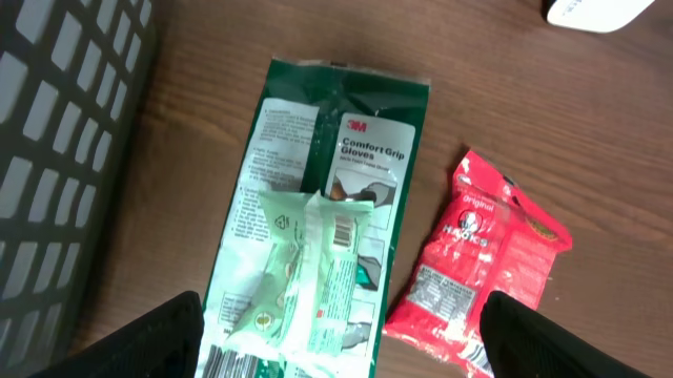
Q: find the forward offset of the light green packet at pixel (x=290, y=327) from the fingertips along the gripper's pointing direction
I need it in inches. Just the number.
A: 3.3
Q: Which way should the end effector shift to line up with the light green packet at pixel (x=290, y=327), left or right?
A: left
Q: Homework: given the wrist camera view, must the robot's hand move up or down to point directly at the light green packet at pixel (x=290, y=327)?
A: down
